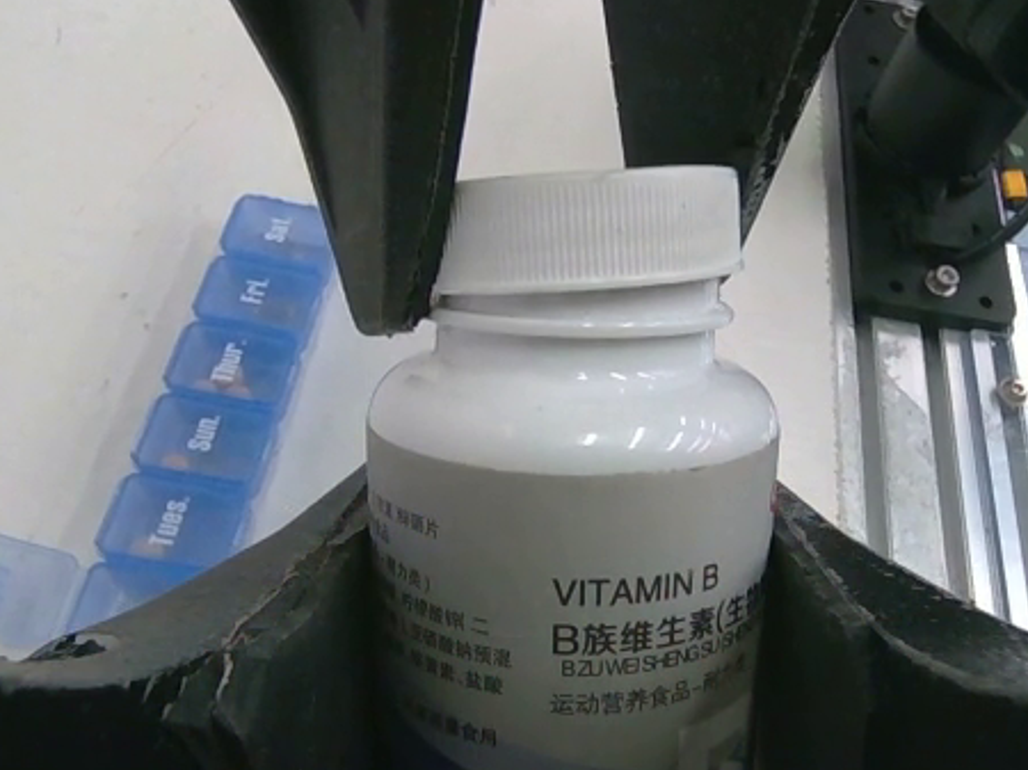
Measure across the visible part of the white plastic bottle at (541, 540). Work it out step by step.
Real size ≈ 4.5 cm
Endpoints: (375, 540), (768, 540)
Size in the image = 768 - 375 = 393 px
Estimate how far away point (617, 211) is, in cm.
9.1
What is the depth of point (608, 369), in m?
0.094
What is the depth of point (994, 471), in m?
0.345
